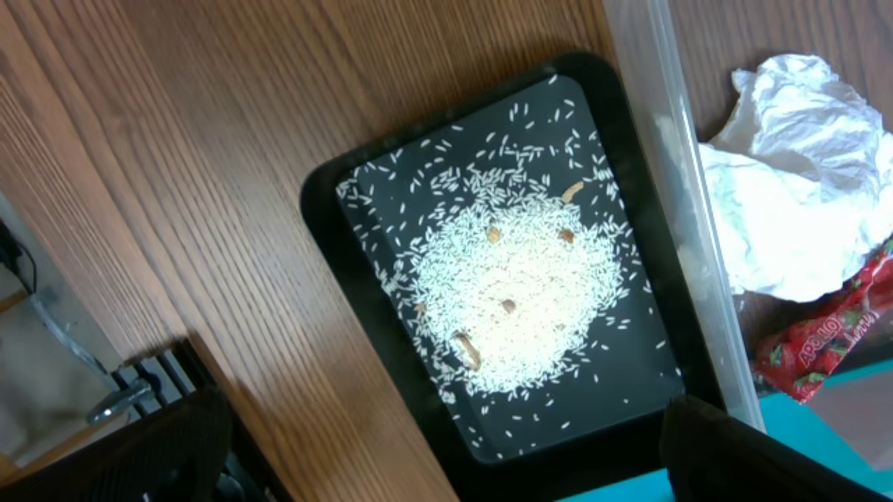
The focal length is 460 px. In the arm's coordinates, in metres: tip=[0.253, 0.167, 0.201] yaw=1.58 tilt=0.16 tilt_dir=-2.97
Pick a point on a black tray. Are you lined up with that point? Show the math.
Black tray: pixel (624, 399)
Spot straight below the gripper: (455, 211)
Error right in the image ≈ 0.127 m
Error up in the image ≈ -0.138 m
Image right, in the arm's axes = (cos(yaw), sin(yaw)) = (cos(1.58), sin(1.58)) = (-0.009, 1.000)
Image up, in the arm's axes = (-sin(yaw), cos(yaw)) = (-1.000, -0.009)
Move = error right · image right + error up · image up = 0.127 · (-0.009, 1.000) + (-0.138) · (-1.000, -0.009) = (0.137, 0.128) m
Target = tip + move = (0.253, 0.167) + (0.137, 0.128) = (0.390, 0.295) m
Distance to move = √(0.137² + 0.128²) = 0.187 m
Lined up (within 0.02 m)? 0.187 ≥ 0.02, so no
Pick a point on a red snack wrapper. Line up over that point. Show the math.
Red snack wrapper: pixel (801, 354)
Spot straight below the gripper: (455, 211)
Error right in the image ≈ 0.210 m
Error up in the image ≈ -0.075 m
Image right, in the arm's axes = (cos(yaw), sin(yaw)) = (cos(1.58), sin(1.58)) = (-0.009, 1.000)
Image up, in the arm's axes = (-sin(yaw), cos(yaw)) = (-1.000, -0.009)
Move = error right · image right + error up · image up = 0.210 · (-0.009, 1.000) + (-0.075) · (-1.000, -0.009) = (0.073, 0.211) m
Target = tip + move = (0.253, 0.167) + (0.073, 0.211) = (0.326, 0.378) m
Distance to move = √(0.073² + 0.211²) = 0.223 m
Lined up already (within 0.02 m)? 0.223 ≥ 0.02, so no
